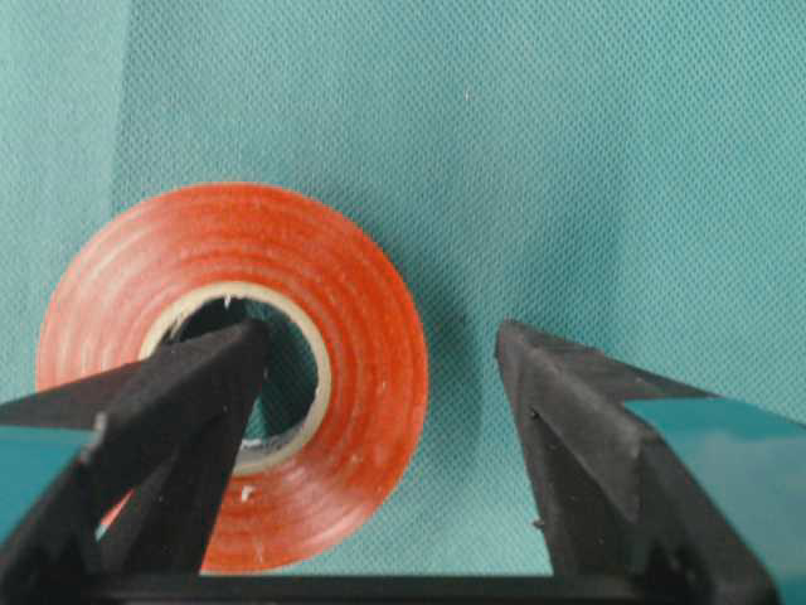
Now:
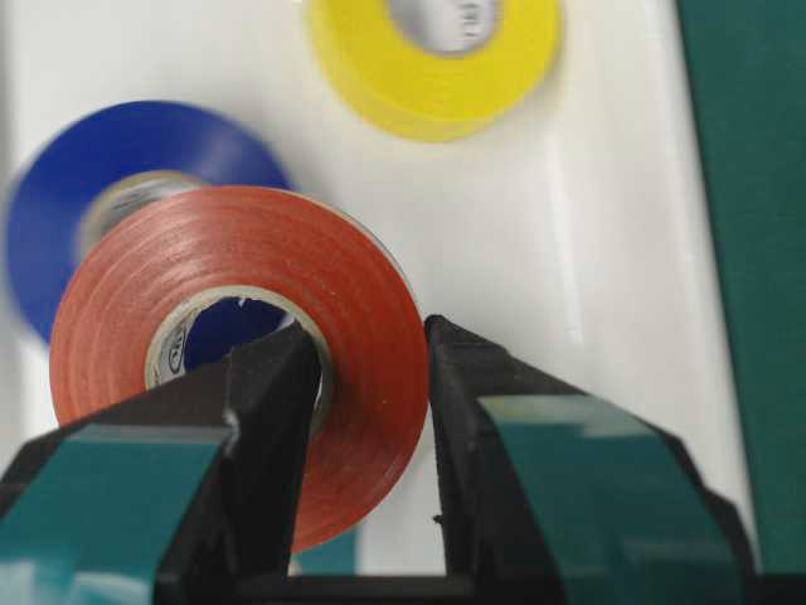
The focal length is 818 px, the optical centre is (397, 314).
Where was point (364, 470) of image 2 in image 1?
moved
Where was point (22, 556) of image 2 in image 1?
on the gripper
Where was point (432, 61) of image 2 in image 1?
out of view
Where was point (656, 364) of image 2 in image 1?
out of view
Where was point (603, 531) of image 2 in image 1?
on the gripper
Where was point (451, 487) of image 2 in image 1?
on the gripper
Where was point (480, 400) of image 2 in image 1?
on the gripper
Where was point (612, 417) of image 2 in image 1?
on the gripper
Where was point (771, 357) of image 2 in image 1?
out of view
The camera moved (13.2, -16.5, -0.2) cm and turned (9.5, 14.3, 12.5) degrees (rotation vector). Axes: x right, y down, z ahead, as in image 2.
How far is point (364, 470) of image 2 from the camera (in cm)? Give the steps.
Same point in image 1: it moved, so can't triangulate
Estimated depth: about 14.2 cm
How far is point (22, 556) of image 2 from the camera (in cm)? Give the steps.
Same point in image 1: it moves with the camera, so can't triangulate
Estimated depth: about 7.7 cm
